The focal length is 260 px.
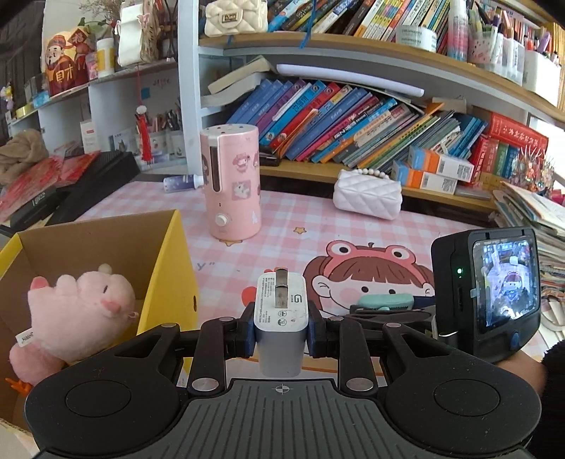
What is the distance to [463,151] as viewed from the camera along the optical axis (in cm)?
47.3

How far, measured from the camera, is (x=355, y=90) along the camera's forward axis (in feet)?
1.552

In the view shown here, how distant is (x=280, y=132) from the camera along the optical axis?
0.557 metres

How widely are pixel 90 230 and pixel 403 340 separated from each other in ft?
0.946

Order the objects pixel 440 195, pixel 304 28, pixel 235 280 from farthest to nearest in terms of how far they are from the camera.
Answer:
1. pixel 440 195
2. pixel 304 28
3. pixel 235 280

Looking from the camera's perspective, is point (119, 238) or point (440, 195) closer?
point (119, 238)

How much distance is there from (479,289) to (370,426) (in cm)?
11.6

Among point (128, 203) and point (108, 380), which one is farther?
point (128, 203)

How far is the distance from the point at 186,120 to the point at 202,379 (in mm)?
558

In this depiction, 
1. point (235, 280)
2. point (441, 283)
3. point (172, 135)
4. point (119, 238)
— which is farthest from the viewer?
point (172, 135)

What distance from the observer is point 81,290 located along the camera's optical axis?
16.8 centimetres

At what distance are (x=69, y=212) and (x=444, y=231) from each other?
0.786 m

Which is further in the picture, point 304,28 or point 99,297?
point 304,28

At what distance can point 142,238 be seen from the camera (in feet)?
0.785

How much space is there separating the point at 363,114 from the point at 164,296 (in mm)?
510

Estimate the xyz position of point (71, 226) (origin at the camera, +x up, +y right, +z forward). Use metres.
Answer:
(0.018, -0.229, 0.216)

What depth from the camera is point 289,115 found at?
530mm

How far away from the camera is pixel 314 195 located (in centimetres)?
54.6

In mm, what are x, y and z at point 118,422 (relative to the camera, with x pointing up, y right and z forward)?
(-40, -37, 40)

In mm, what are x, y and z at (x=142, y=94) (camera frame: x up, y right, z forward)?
(546, -518, 749)

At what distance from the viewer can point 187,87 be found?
1.470ft

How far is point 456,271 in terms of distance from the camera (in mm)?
130

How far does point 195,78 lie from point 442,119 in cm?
53.1
